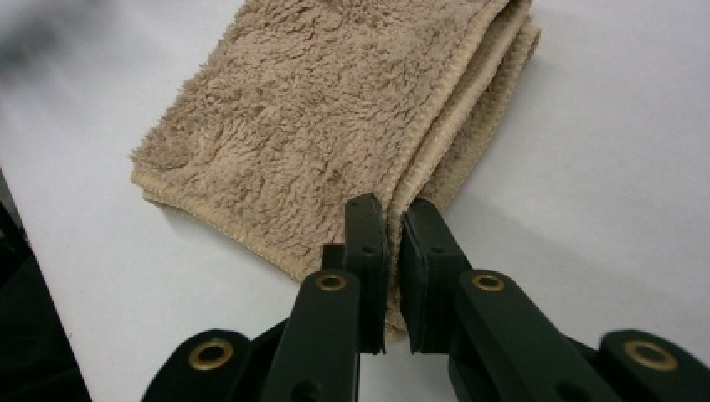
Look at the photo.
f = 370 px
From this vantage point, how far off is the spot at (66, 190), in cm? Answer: roughly 18.5 centimetres
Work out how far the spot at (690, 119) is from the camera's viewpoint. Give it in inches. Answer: roughly 4.4 inches
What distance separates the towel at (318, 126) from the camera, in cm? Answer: roughly 11.6 centimetres
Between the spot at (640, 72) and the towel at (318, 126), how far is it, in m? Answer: roughly 0.110 metres
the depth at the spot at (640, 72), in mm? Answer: roughly 122 millimetres
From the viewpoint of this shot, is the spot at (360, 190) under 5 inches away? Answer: yes
